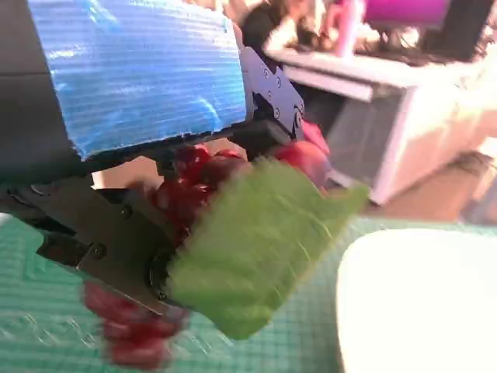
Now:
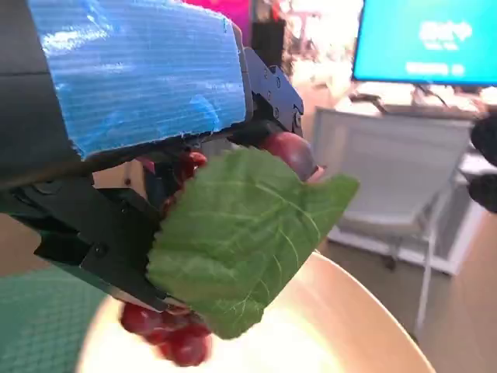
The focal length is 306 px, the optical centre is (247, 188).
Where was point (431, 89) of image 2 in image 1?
out of view
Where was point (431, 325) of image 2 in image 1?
out of view
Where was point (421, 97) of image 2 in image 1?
out of view
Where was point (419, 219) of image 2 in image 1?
out of view
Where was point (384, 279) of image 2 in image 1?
out of view
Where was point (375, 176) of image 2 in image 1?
out of view
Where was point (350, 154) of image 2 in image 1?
out of view
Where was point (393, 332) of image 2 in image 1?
out of view
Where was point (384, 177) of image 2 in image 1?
out of view
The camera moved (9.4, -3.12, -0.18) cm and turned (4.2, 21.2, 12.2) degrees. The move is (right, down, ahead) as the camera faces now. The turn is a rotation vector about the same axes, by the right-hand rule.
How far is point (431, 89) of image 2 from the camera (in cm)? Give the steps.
Match in image 1: out of view, so can't triangulate
Depth by eye ≈ 120.2 cm
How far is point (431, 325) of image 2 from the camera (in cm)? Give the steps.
Match in image 1: out of view, so can't triangulate
Depth by eye ≈ 122.2 cm
